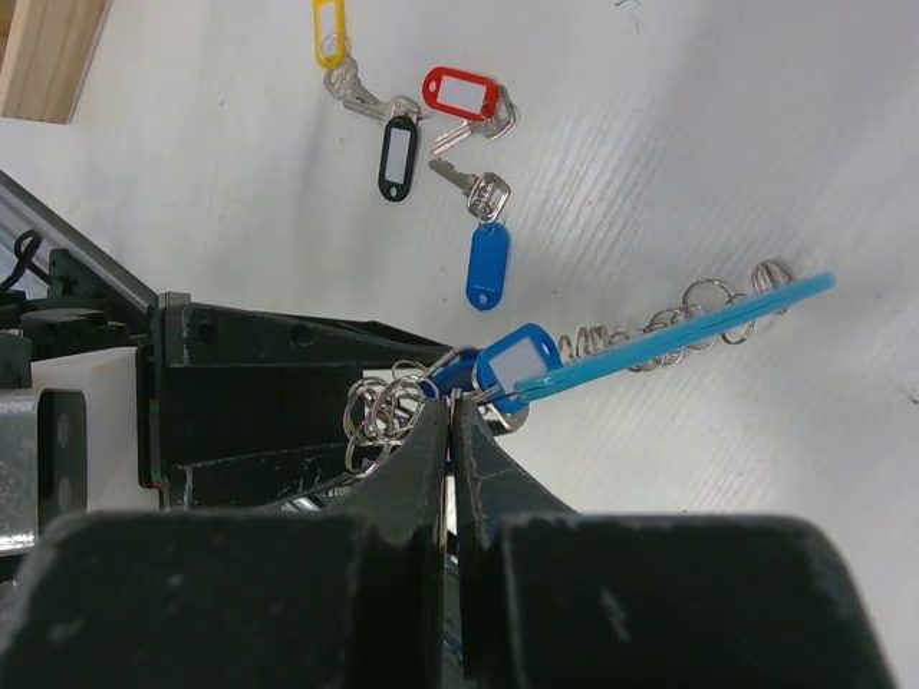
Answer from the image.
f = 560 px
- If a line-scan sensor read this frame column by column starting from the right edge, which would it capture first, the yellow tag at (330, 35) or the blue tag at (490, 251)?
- the blue tag
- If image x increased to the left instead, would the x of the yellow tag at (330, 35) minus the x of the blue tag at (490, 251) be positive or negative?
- positive
